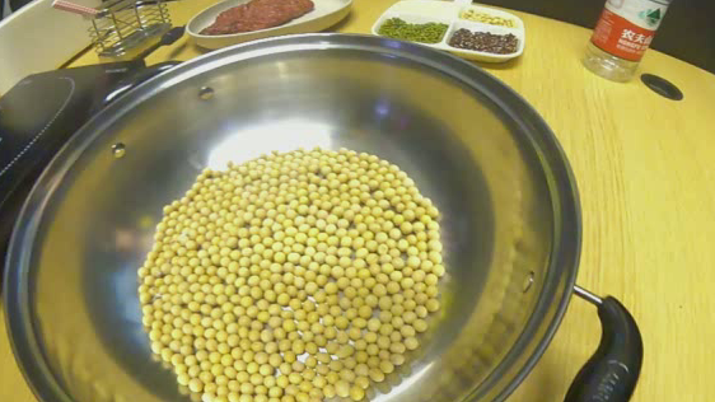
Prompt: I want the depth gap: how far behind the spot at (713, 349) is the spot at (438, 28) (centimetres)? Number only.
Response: 26.0

